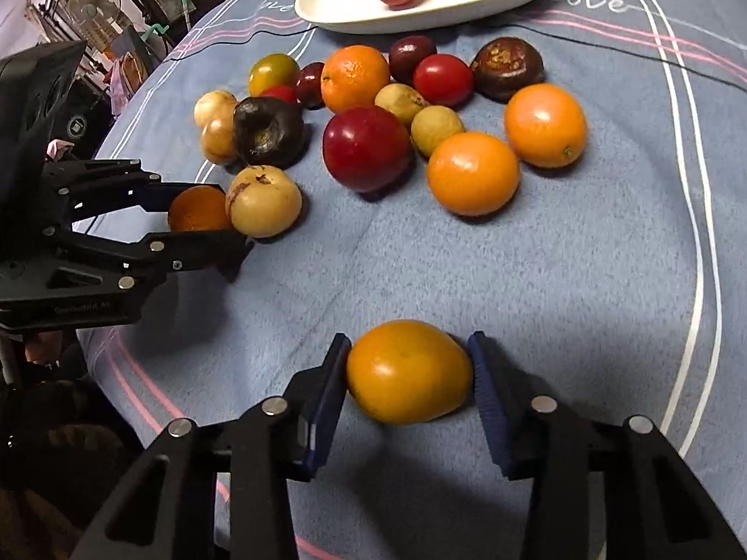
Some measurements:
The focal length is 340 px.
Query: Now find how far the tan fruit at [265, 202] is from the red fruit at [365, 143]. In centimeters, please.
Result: 5.5
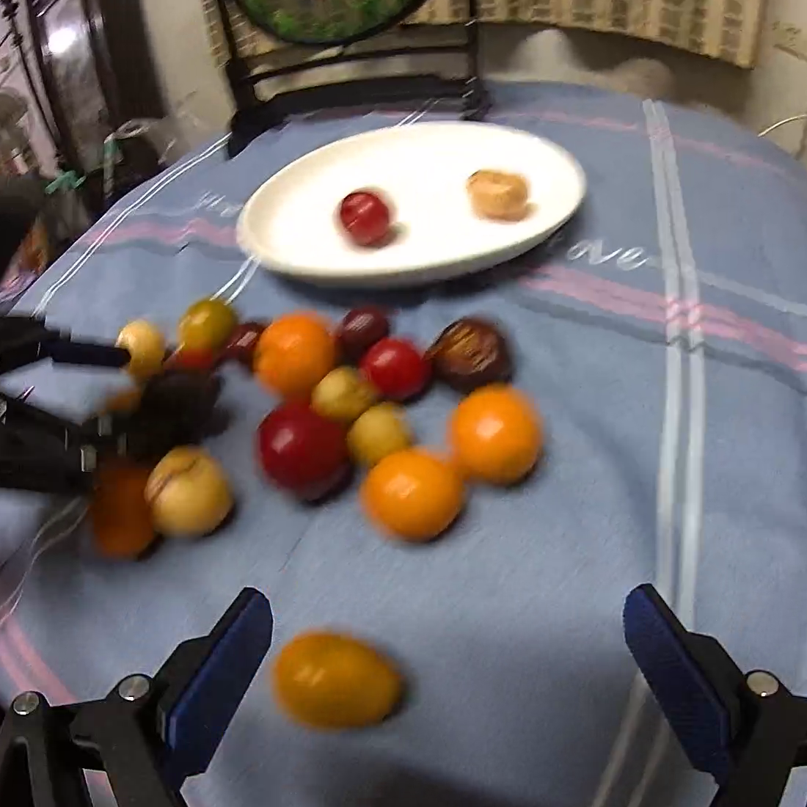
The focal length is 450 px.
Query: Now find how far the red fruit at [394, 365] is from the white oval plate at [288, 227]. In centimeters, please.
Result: 20.2
